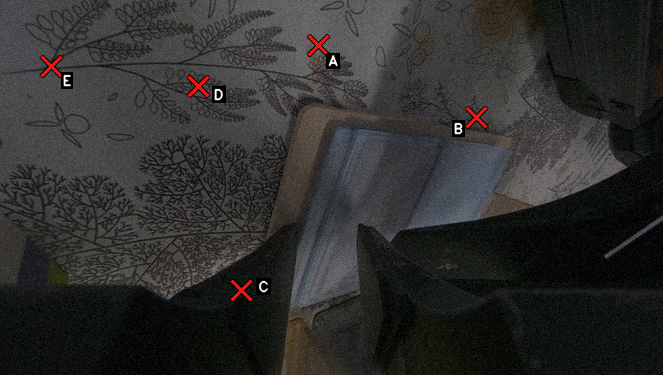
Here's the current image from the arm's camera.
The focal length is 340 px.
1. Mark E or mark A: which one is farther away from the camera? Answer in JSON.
{"answer": "mark A"}
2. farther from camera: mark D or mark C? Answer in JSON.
{"answer": "mark D"}
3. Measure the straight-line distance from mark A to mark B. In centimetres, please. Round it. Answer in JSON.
{"answer_cm": 12}
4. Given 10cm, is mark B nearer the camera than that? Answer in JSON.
{"answer": false}
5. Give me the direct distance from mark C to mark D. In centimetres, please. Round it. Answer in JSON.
{"answer_cm": 7}
